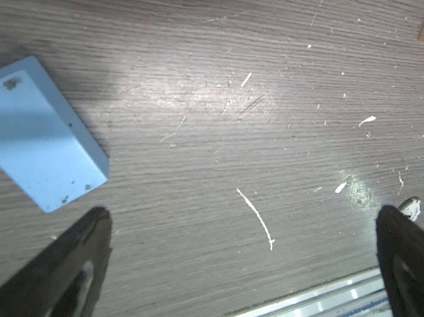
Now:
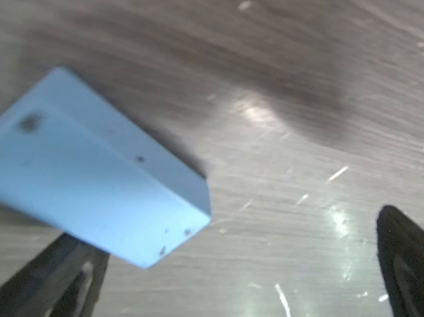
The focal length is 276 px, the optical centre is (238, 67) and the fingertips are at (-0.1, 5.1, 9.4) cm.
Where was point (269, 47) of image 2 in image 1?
out of view
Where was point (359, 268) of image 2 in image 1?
[303, 163]
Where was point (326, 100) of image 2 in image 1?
[210, 22]
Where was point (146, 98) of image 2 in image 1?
[75, 45]
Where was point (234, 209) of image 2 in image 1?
[174, 124]
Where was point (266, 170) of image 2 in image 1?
[186, 86]
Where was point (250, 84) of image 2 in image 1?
[148, 21]
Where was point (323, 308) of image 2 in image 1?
[288, 206]
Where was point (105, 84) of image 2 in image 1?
[44, 40]
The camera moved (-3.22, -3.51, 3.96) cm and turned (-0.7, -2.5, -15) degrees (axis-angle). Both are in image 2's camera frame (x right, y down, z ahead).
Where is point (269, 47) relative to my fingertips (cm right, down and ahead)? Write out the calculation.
In image 1: out of view, so can't triangulate
Estimated depth: about 8.1 cm
Right of the camera = (x - centre x) * depth / focal length = (269 - 238) * 8.1 / 276 = 0.9 cm
Down from the camera = (y - centre y) * depth / focal length = (47 - 67) * 8.1 / 276 = -0.6 cm
From the fingertips = (right, down, depth) - fingertips = (0.9, -0.6, 8.1) - (-0.1, 5.1, 9.4) = (1.0, -5.7, -1.3) cm
Between the fingers? no
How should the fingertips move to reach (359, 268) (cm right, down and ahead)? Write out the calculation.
In image 1: (303, 163)
Lens distortion: small
With the camera's turn undone = (303, 163) rotated by (0.7, 2.5, 15) degrees = (288, 175)
Disparity in y = 175 - 268 = -93 px
Pixels from centre = 175 - 67 = 108 px
Depth = (focal length * move down - pixels from centre * move ahead) / disparity = (276 * (-3.51) - 108 * 3.96) / (-93) = (-968.76 - 427.68) / (-93) = -1396.44 / (-93) = 15.0 cm
Right of the camera: about 6.6 cm
Down from the camera: about 10.3 cm
From the fingertips = (right, down, depth) - fingertips = (6.6, 10.3, 15.0) - (-0.1, 5.1, 9.4) = (6.7, 5.2, 5.6) cm
Between the fingers? no
